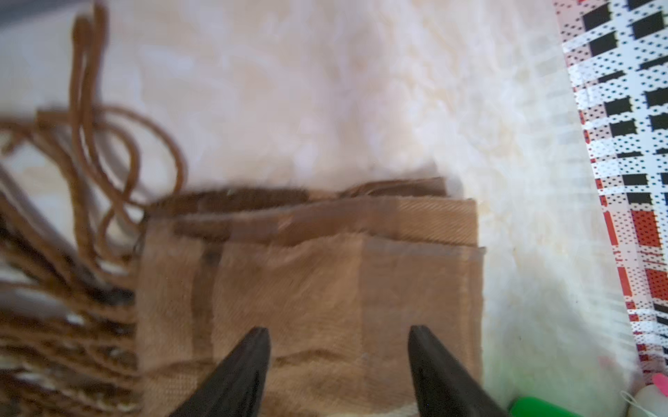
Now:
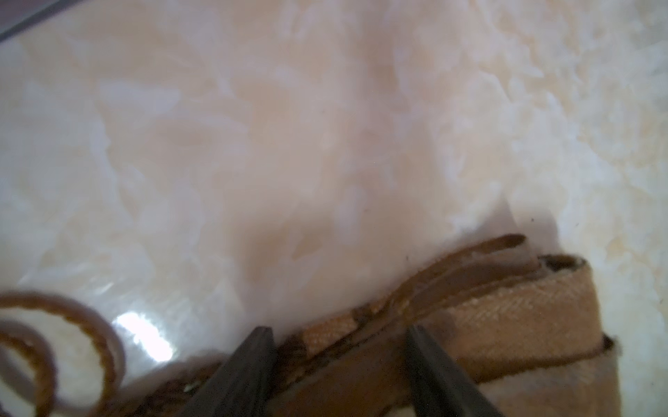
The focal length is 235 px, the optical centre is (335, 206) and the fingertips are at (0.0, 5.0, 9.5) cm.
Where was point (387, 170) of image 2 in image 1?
[332, 133]
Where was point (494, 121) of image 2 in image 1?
[404, 112]
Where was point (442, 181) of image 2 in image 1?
[368, 146]
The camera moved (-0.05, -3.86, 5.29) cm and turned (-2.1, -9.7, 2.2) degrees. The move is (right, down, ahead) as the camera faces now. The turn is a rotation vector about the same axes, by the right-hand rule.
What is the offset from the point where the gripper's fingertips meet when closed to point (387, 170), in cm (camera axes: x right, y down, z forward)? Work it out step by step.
Same point in image 1: (332, 133)
Lens distortion: small, but non-square pixels can throw off triangulation
Depth by eye ~ 10.9 cm
Right of the camera = (x - centre x) * depth / focal length = (387 - 335) * 10.9 / 235 = 2.4 cm
Down from the camera = (y - centre y) * depth / focal length = (170 - 206) * 10.9 / 235 = -1.7 cm
Offset = (right, down, depth) - fingertips = (2.4, -1.7, 10.9) - (0.0, 5.0, 9.5) = (2.4, -6.7, 1.4) cm
Between the fingers? no
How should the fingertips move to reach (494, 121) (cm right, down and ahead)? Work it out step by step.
Same point in image 1: (404, 112)
Lens distortion: small
Corrected for the turn = (404, 112) rotated by (2.1, 9.7, -2.2) degrees = (447, 91)
Disparity in x = 447 - 494 = -47 px
Pixels from centre = 447 - 335 = 112 px
Depth = (focal length * move right - pixels from centre * move ahead) / disparity = (235 * (-0.05) - 112 * 5.29) / (-47) = (-11.75 - 592.48) / (-47) = -604.23 / (-47) = 12.9 cm
Right of the camera ~ 8.7 cm
Down from the camera ~ -4.4 cm
Offset = (right, down, depth) - fingertips = (8.7, -4.4, 12.9) - (0.0, 5.0, 9.5) = (8.7, -9.4, 3.4) cm
Between the fingers? no
